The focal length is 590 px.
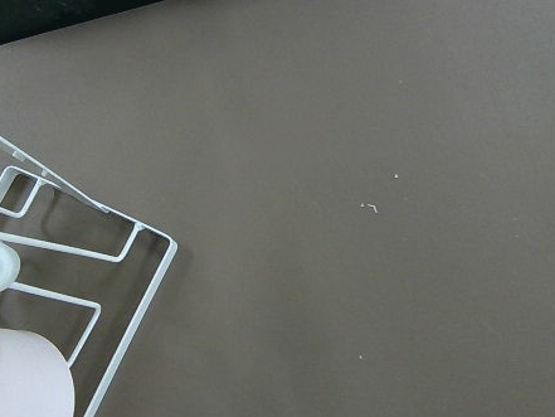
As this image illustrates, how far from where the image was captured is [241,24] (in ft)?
1.367

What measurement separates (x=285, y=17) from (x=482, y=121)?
0.154 metres

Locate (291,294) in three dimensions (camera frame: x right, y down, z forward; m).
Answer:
(0.008, 0.053, 0.366)

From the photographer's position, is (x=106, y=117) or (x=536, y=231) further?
(x=106, y=117)

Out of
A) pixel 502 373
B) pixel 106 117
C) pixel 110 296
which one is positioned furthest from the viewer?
pixel 106 117

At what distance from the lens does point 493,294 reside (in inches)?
14.18

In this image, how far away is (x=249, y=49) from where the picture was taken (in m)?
0.411

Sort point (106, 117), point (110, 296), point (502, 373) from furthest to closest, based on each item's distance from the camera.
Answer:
1. point (106, 117)
2. point (110, 296)
3. point (502, 373)

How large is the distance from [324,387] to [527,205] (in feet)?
0.547

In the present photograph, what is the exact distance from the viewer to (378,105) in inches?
15.55

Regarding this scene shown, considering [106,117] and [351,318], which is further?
[106,117]

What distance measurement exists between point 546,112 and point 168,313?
0.899ft

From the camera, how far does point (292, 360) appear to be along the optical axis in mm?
356

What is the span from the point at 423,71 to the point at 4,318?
32.1 centimetres

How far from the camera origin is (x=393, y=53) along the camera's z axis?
40.4 cm

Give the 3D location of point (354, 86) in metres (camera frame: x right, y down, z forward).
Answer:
(0.052, -0.083, 0.399)

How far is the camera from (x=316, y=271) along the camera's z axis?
0.369 m

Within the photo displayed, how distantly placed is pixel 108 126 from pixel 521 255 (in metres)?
0.280

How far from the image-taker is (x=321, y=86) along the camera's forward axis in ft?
1.315

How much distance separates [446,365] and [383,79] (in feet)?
0.610

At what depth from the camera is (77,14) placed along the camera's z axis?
0.421 m

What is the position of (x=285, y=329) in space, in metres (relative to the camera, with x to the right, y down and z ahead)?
(0.004, 0.073, 0.361)
